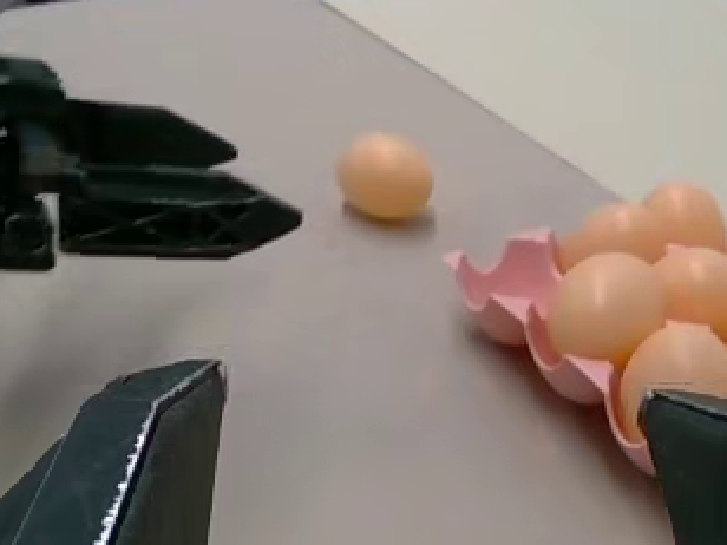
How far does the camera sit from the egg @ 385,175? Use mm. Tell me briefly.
About 440 mm from the camera.
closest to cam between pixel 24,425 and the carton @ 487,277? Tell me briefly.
Pixel 24,425 is closer.
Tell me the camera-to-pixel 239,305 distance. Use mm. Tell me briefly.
Its depth is about 388 mm.
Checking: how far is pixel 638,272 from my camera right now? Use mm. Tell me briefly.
Close to 331 mm.
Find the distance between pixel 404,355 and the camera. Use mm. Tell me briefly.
That's 368 mm.
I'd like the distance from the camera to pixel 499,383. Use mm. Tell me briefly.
358 mm from the camera.
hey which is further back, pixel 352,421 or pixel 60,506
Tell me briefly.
That's pixel 352,421.
